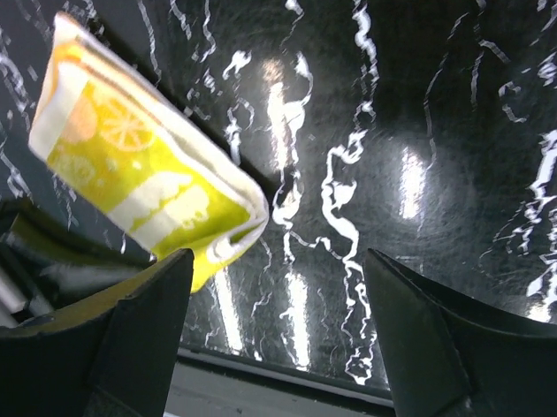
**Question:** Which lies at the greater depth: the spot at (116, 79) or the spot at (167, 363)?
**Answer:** spot at (116, 79)

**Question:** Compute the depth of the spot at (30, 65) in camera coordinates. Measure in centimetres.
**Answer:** 27.6

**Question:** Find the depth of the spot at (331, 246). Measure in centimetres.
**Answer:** 26.1

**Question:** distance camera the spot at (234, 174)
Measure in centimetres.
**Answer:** 24.7

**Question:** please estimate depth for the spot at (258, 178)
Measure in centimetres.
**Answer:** 25.4

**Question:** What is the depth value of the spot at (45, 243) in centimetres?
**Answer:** 22.4

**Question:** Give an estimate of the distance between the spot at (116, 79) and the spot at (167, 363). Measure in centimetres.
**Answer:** 19.8

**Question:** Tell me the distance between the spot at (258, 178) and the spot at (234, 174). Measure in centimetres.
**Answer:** 1.8

